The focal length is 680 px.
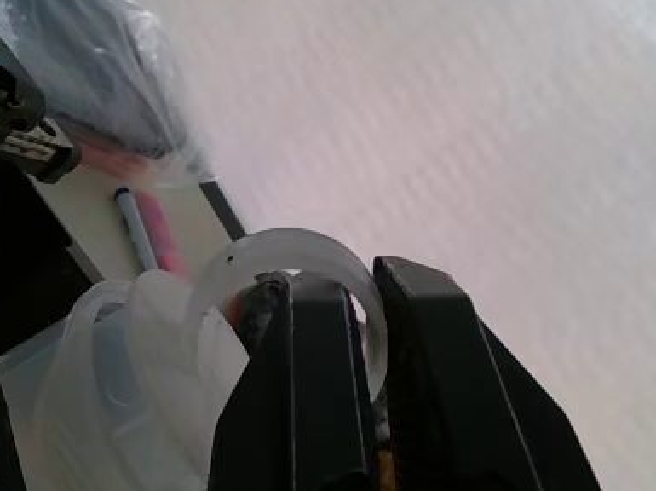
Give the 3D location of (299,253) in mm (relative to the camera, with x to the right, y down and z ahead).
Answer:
(-4, 1, 94)

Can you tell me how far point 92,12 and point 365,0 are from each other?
0.381 m

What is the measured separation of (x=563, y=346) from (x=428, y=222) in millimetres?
206

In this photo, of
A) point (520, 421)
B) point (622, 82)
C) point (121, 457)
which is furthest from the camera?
point (622, 82)

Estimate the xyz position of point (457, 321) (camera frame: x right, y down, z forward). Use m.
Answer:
(0.014, 0.008, 0.076)

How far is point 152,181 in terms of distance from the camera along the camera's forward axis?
600 millimetres

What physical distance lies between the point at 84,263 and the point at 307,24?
77.2 centimetres

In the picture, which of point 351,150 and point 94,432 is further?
point 351,150

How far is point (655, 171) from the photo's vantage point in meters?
0.734

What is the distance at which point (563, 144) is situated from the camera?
0.764 meters

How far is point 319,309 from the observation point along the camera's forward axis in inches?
3.06

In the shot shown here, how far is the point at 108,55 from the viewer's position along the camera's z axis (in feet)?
1.793

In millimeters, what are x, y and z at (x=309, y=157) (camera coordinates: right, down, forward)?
(-25, -112, 878)

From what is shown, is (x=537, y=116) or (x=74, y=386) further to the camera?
(x=537, y=116)

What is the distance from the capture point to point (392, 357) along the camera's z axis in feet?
0.273

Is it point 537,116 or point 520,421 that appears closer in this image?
point 520,421

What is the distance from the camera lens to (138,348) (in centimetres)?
10.9

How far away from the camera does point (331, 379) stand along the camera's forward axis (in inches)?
2.68

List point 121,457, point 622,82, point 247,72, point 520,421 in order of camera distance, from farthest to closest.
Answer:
point 247,72 → point 622,82 → point 121,457 → point 520,421

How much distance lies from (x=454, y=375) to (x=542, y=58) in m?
0.762

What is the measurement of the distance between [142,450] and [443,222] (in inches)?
28.89

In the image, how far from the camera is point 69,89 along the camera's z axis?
48.0 centimetres

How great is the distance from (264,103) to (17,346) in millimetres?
792
